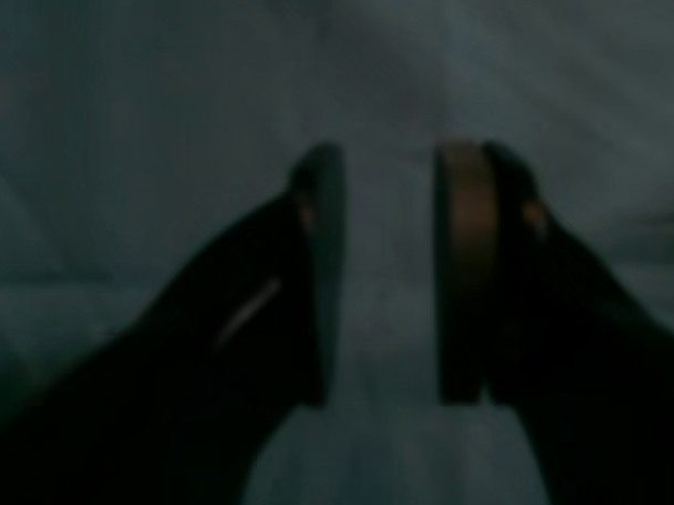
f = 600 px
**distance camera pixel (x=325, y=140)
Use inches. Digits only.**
8.5

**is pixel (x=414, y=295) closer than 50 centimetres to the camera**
Yes

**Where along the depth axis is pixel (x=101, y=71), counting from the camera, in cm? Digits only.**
24.9

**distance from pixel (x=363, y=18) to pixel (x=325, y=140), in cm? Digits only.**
4.7

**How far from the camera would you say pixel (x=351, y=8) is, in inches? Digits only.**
8.6

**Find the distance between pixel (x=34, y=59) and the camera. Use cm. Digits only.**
26.0

